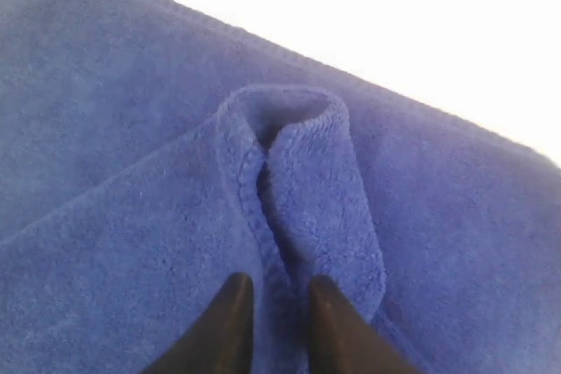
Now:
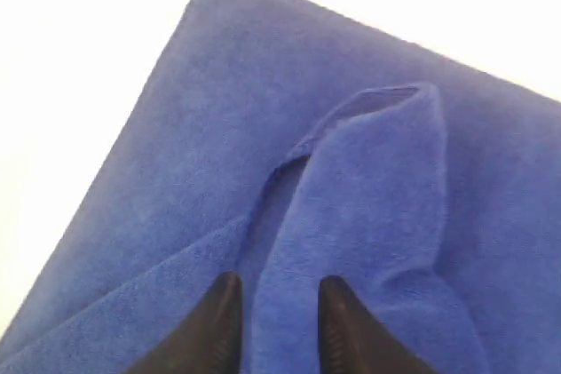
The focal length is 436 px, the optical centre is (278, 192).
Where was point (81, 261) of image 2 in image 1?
out of view
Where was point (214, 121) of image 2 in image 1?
[9, 112]
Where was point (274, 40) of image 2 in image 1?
[84, 20]
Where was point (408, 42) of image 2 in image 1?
[233, 27]
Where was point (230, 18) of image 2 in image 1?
out of view
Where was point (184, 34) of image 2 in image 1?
out of view
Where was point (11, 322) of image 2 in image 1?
out of view
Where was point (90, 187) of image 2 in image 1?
out of view
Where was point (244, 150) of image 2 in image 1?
[44, 146]
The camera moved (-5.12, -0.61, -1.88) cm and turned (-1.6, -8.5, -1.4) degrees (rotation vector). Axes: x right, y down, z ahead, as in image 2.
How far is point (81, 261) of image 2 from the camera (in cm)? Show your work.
In image 1: out of view, so can't triangulate
Estimated depth ≈ 21.5 cm
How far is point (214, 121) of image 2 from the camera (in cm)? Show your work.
In image 1: (9, 112)
Lens distortion: small
With the camera's turn undone = (9, 112) rotated by (1.6, 8.5, 1.4) degrees = (92, 100)
Disparity in x = 92 − 214 = -122 px
Pixels from centre = 92 − 278 = -186 px
Depth = (focal length × move right − pixels from centre × move ahead) / disparity = (436 × (-5.12) − (-186) × (-1.88)) / (-122) = (-2232.32 − 349.68) / (-122) = -2582 / (-122) = 21.2 cm
